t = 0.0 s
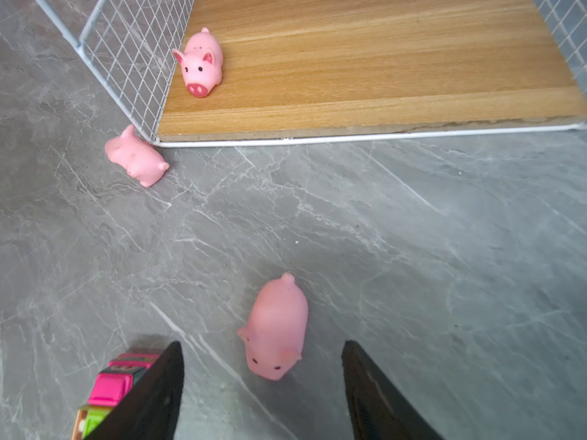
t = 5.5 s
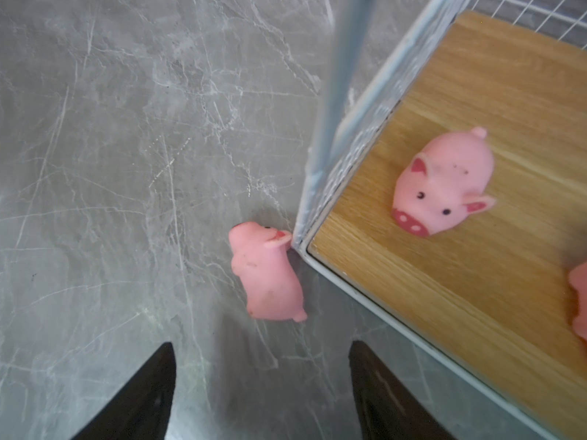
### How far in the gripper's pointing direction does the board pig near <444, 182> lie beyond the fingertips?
3.3 centimetres

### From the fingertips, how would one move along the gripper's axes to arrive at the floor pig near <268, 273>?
right by 0.4 centimetres / up by 1.9 centimetres / forward by 2.1 centimetres

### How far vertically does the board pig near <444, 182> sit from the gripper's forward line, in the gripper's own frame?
up by 5.2 centimetres

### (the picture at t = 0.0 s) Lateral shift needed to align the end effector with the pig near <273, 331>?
right by 0.7 centimetres

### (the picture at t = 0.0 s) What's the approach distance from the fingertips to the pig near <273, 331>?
2.2 centimetres

